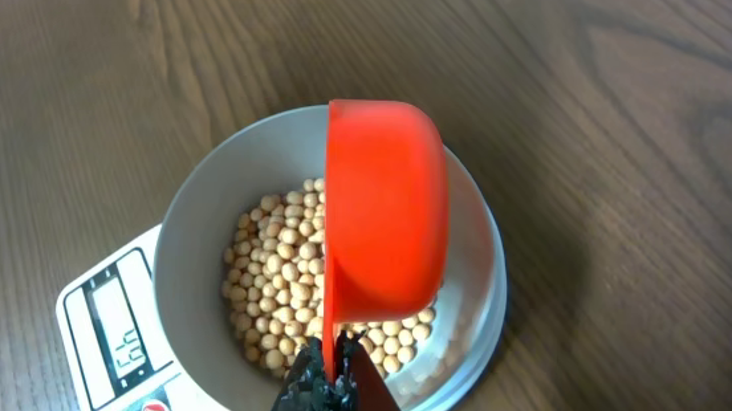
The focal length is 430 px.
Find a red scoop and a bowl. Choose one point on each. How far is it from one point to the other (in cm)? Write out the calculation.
Red scoop: at (386, 174), depth ≈ 9.5 cm
Bowl: at (272, 155), depth ≈ 18.6 cm
Difference in the image plane ≈ 4.0 cm
Depth difference = 18.6 - 9.5 = 9.1 cm
Total distance = √(difference in the image plane² + depth difference²) = √(4.0² + 9.1²) = 9.9 cm
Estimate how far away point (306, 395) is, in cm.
7.2
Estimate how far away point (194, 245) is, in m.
0.177
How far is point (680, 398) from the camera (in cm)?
18.5
